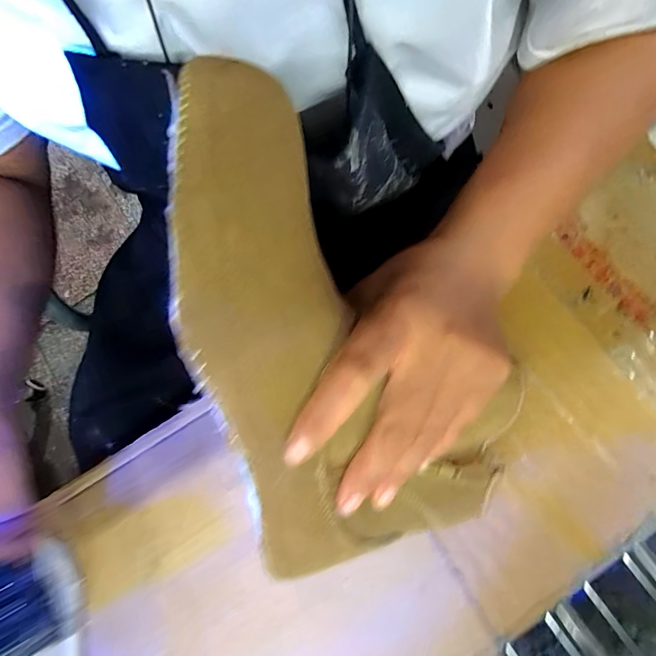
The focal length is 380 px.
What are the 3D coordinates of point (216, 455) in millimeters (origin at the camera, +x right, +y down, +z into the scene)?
(-80, 92, 275)

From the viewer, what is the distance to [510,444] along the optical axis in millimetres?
263

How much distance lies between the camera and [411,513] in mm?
219

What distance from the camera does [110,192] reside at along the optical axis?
3.872ft

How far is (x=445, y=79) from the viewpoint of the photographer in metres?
0.19

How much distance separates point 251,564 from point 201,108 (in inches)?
10.50

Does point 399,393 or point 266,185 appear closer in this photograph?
point 266,185

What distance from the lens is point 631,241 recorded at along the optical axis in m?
0.30

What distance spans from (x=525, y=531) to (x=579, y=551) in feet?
0.11

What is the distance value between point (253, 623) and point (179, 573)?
59mm

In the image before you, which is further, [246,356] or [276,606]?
[276,606]

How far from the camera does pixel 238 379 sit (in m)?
0.15

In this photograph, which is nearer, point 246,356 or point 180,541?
point 246,356

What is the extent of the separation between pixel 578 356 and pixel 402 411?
0.610 feet

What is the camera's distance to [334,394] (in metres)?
0.15

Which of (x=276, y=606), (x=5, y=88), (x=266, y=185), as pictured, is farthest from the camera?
(x=276, y=606)

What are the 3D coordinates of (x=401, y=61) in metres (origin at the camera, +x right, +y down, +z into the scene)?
(0.033, -0.122, 0.174)

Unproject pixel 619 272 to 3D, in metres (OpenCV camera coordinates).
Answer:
(0.222, -0.043, 0.291)

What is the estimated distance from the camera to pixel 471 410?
0.18m

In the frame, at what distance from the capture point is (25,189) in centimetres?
30.4

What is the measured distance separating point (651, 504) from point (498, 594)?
0.12 m

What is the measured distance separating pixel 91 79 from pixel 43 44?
0.85 inches

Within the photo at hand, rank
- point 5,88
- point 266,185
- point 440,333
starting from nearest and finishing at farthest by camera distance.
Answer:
point 266,185 → point 440,333 → point 5,88
